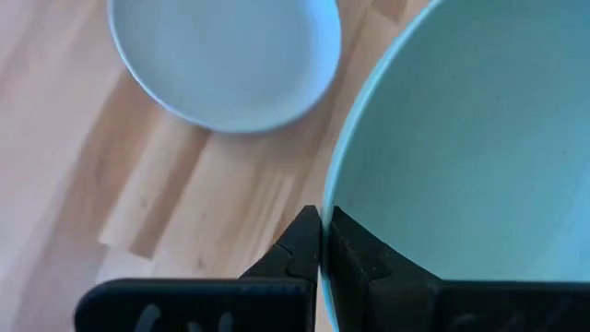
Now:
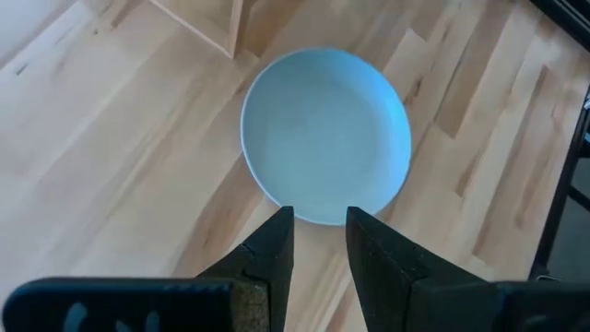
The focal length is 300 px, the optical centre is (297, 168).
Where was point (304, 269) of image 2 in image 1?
[230, 191]
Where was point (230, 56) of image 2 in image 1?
out of view
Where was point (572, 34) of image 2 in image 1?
out of view
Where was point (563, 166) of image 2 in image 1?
hidden
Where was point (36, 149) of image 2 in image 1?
out of view
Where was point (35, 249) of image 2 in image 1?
out of view
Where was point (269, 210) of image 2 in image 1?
[177, 126]
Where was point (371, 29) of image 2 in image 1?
out of view
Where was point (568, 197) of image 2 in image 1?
hidden
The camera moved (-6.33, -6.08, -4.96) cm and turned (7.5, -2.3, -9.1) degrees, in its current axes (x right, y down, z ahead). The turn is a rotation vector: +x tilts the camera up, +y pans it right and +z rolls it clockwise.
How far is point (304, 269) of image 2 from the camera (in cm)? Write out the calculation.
Same point in image 1: (230, 191)
Lens distortion: small
Corrected for the turn = (230, 191) rotated by (-7.5, 2.3, 9.1) degrees = (236, 220)
Parallax in x = 236 - 304 = -68 px
Pixels from centre = 236 - 297 = -61 px
Depth = (focal length × move right - pixels from centre × move ahead) / parallax = (300 × (-6.33) - (-61) × (-4.96)) / (-68) = (-1899 - 302.56) / (-68) = -2201.56 / (-68) = 32.4 cm
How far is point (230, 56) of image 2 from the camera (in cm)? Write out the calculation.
Same point in image 1: out of view, so can't triangulate
Depth by eye ≈ 33.3 cm
